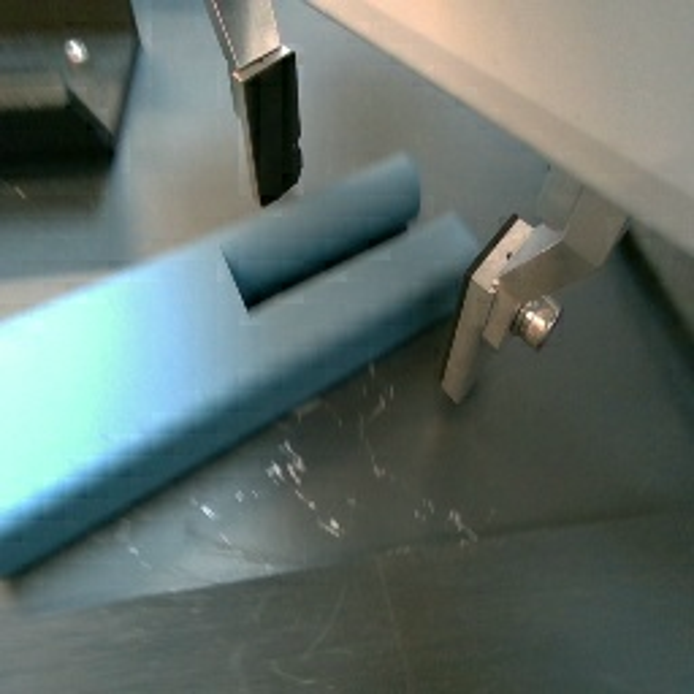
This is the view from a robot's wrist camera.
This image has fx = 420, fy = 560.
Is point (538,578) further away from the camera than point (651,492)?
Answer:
no
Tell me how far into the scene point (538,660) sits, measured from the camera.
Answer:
Measured from the camera, point (538,660) is 7.5 cm away.
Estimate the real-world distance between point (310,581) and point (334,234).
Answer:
Measured in 3D, the distance from point (310,581) to point (334,234) is 8.1 cm.
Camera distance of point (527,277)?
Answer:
Point (527,277) has a depth from the camera of 9.9 cm.
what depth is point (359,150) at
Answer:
The camera is separated from point (359,150) by 19.3 cm.
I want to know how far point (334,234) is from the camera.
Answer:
The picture puts point (334,234) at a depth of 14.1 cm.
